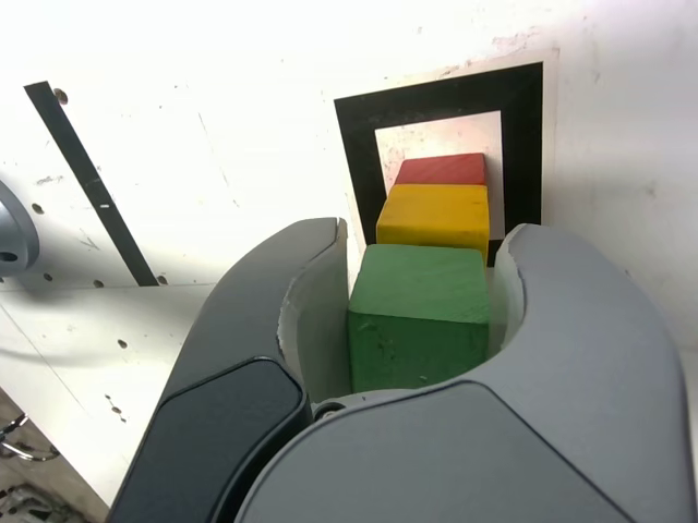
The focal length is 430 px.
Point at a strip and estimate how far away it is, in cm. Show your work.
Pixel: (41, 97)
Edges: (35, 84), (150, 286)
Size in the image = sqrt((150 - 35)^2 + (286 - 84)^2) = 232 px
Actual size: about 14.9 cm
Depth = focal length * actual size / size in the image = 430 * 14.9 / 232 = 27.6 cm
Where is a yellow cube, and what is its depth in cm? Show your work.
Pixel: (422, 215)
Edges: (384, 205), (488, 226)
Size in the image = sqrt((488 - 384)^2 + (226 - 205)^2) = 106 px
Actual size: about 4.2 cm
Depth = focal length * actual size / size in the image = 430 * 4.2 / 106 = 17.0 cm
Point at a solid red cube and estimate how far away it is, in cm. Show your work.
Pixel: (456, 169)
Edges: (400, 169), (484, 169)
Size in the image = 484 - 400 = 84 px
Actual size: about 4.0 cm
Depth = focal length * actual size / size in the image = 430 * 4.0 / 84 = 20.5 cm
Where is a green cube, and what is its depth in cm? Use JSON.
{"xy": [418, 304], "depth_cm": 12.1}
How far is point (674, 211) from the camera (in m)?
0.205
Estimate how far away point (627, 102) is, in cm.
18.5
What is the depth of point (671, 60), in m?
0.173
